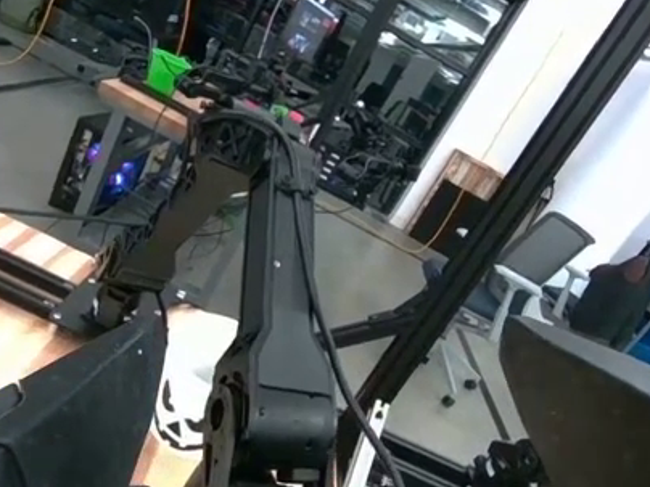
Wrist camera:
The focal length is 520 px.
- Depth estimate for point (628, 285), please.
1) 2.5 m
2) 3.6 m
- 2
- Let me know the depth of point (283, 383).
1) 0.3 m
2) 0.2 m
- 1
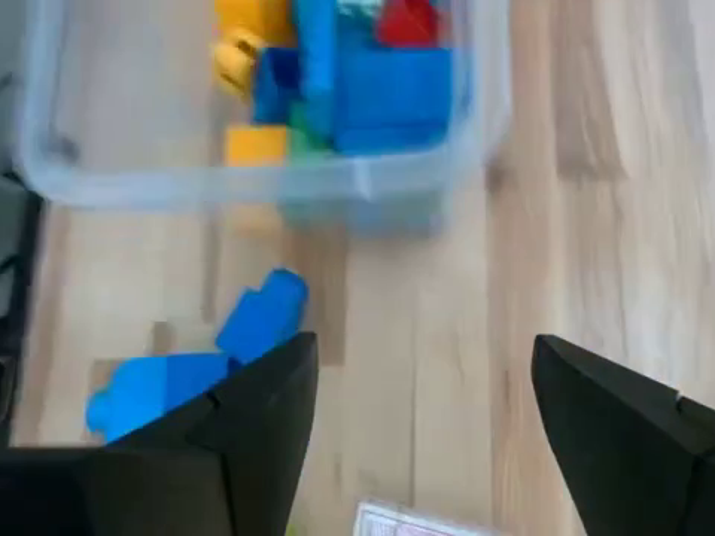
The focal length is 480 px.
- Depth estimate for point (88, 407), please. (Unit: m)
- 0.3 m
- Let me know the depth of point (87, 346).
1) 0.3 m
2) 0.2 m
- 1
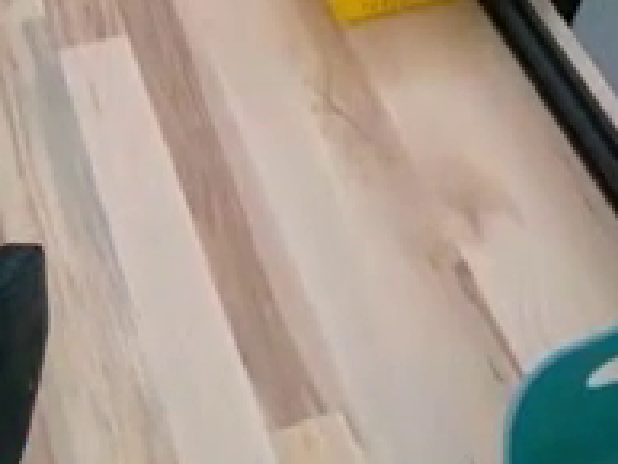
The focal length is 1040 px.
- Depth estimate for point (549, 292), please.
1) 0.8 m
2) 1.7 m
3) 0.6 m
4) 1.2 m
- 3
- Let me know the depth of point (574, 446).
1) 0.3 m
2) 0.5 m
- 2
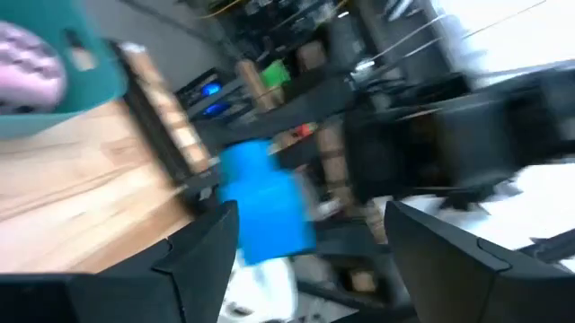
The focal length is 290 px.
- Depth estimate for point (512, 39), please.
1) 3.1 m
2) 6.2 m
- 1
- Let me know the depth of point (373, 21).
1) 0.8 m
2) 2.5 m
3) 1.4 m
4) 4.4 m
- 4
